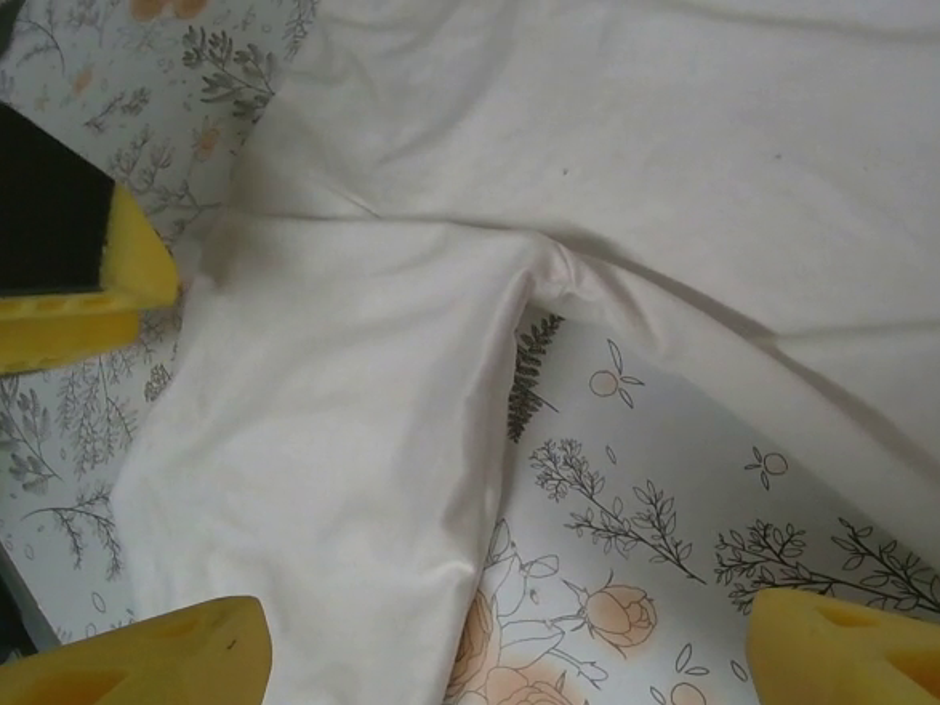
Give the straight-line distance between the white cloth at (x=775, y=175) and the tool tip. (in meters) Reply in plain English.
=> Measured at the fingertips, my distance to the white cloth at (x=775, y=175) is 0.152 m.
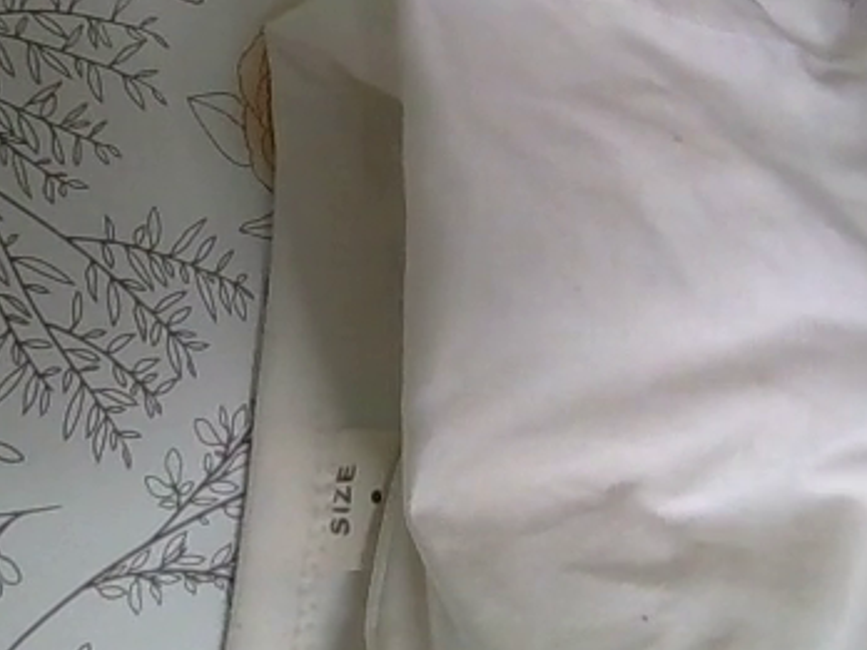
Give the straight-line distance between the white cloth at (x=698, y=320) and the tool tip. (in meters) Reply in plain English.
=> Measured at the fingertips, my distance to the white cloth at (x=698, y=320) is 0.095 m.
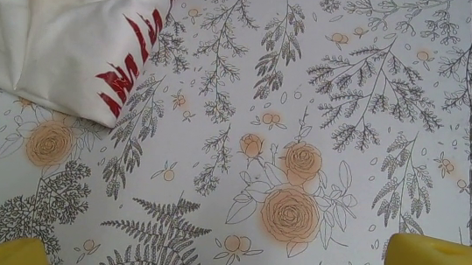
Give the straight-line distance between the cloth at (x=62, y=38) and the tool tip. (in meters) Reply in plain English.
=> Measured at the fingertips, my distance to the cloth at (x=62, y=38) is 0.259 m.
